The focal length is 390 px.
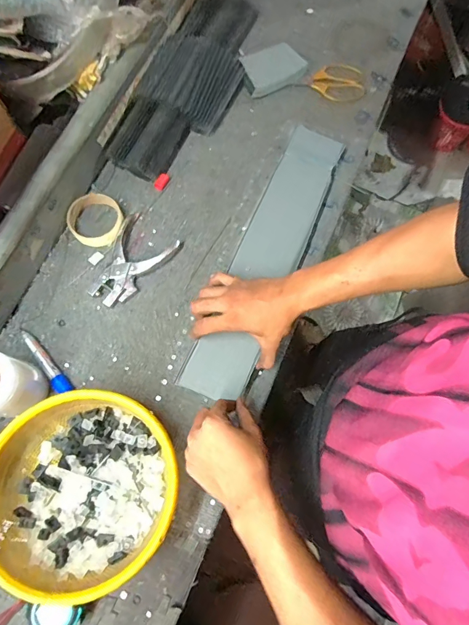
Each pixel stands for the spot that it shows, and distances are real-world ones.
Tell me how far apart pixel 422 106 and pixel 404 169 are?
25.2 cm

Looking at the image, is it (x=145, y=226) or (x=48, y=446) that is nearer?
(x=48, y=446)

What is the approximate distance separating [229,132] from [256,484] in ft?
1.968

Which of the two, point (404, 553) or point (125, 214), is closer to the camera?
point (404, 553)

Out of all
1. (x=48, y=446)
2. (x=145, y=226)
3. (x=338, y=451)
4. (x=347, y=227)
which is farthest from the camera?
(x=347, y=227)

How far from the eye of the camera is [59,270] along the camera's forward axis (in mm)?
632

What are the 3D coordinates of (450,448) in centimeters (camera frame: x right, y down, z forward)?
(14.4, 9.1, 25.1)

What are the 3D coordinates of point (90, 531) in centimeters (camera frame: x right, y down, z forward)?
(-18.2, 27.7, 48.9)

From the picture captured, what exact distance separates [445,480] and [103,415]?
17.21 inches

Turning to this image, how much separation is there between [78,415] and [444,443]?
0.460 m

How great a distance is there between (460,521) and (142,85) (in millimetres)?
747

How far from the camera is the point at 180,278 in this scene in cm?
63.2

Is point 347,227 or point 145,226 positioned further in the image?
point 347,227

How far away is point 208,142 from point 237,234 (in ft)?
0.614

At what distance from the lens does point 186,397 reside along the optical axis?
0.578m

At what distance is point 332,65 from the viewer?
0.762m

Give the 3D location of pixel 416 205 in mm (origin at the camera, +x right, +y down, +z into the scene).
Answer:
(792, -466, 1662)

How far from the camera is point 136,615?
1.626 feet

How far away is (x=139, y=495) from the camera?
512mm

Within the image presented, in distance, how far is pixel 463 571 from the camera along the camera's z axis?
0.671ft

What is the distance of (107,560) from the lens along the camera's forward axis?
0.469 m

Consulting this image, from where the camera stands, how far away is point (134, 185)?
679 mm

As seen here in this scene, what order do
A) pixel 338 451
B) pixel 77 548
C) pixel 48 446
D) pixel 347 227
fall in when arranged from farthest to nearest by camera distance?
pixel 347 227, pixel 48 446, pixel 77 548, pixel 338 451
